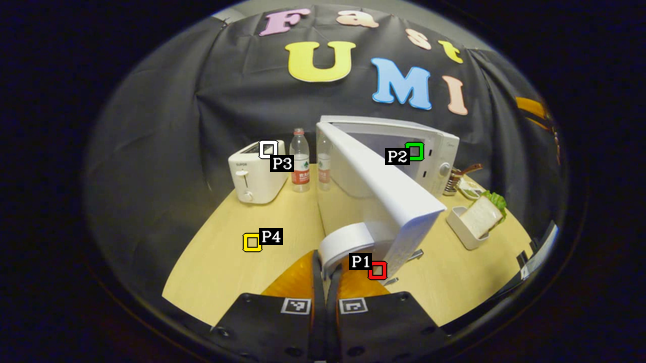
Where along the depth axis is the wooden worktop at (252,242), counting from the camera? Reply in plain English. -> 13.8 inches.
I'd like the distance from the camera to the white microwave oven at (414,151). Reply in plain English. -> Its depth is about 19.3 inches.
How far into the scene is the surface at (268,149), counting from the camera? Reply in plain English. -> Roughly 19.0 inches.
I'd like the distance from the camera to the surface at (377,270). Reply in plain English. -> 4.0 inches, roughly.
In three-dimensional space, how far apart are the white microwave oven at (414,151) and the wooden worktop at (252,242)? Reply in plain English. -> Approximately 23.2 inches.
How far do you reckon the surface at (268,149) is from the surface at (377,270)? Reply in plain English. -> About 18.9 inches.
